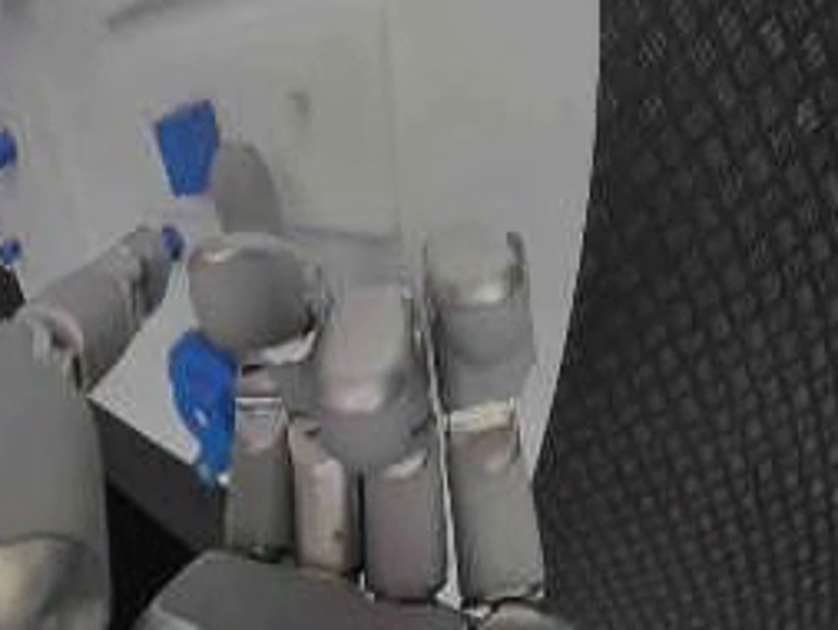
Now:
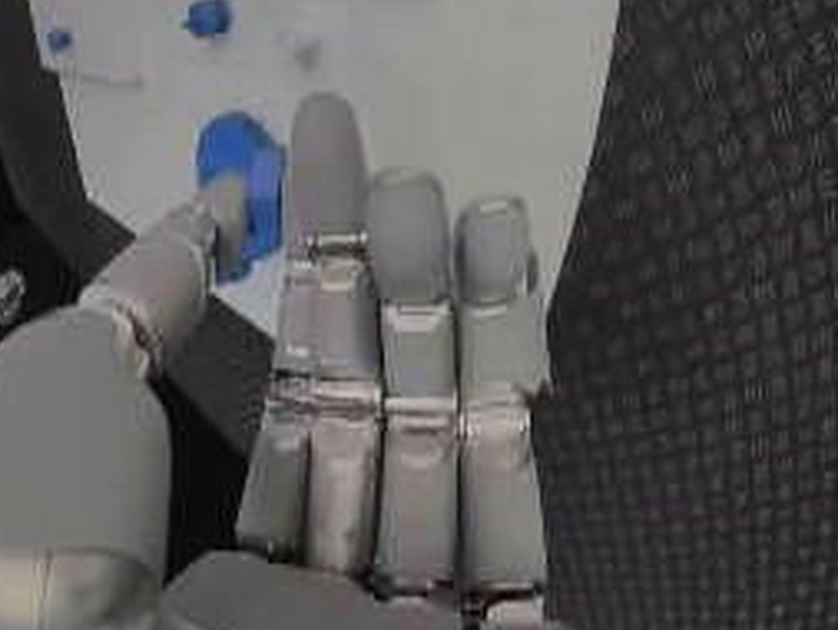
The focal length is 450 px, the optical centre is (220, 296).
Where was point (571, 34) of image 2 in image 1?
[533, 267]
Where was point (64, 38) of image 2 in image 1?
[14, 248]
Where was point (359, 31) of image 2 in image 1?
[319, 272]
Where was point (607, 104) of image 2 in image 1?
[572, 318]
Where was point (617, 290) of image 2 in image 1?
[593, 459]
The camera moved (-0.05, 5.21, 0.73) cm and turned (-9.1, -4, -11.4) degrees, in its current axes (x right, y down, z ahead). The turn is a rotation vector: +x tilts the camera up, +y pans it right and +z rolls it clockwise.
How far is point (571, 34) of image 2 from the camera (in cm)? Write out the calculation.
Match in image 1: (533, 267)
Lens distortion: too large to triangulate
Depth ≈ 9.2 cm
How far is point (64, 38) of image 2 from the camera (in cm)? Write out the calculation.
Match in image 1: (14, 248)
Lens distortion: too large to triangulate
Depth ≈ 28.3 cm
